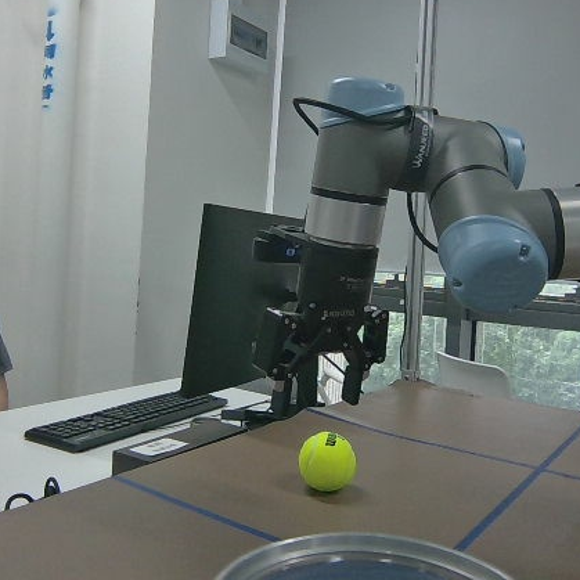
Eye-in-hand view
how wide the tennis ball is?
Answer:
0.065 meters
